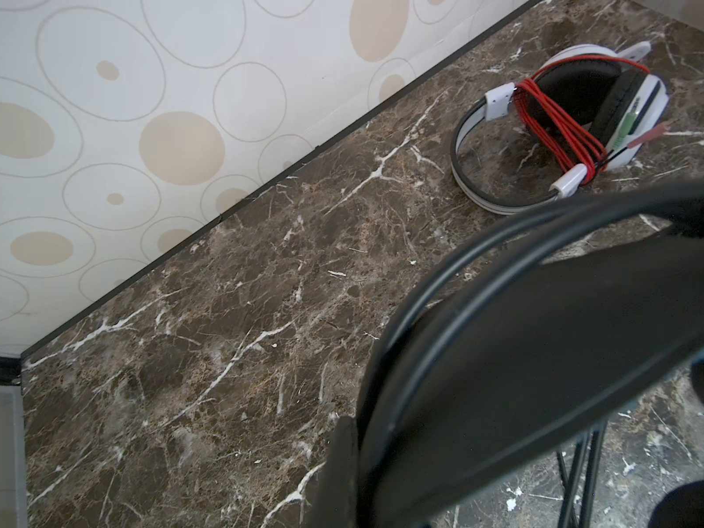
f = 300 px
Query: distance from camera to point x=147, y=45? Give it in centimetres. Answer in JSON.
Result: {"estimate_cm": 32.7}
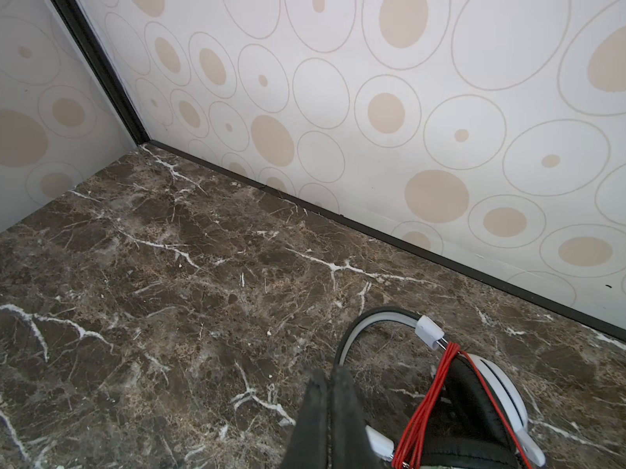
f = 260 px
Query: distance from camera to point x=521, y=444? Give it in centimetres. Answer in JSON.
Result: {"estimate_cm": 24.3}
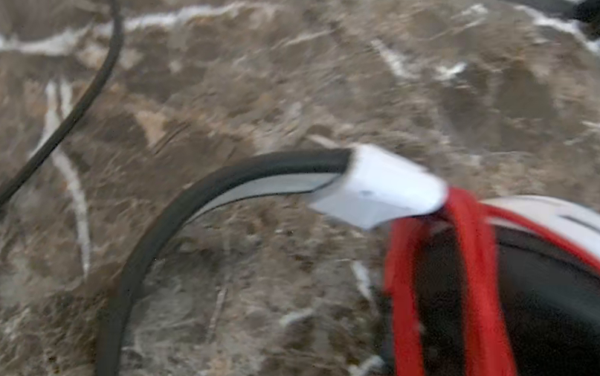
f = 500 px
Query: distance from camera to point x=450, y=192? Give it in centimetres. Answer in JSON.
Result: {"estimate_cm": 19.2}
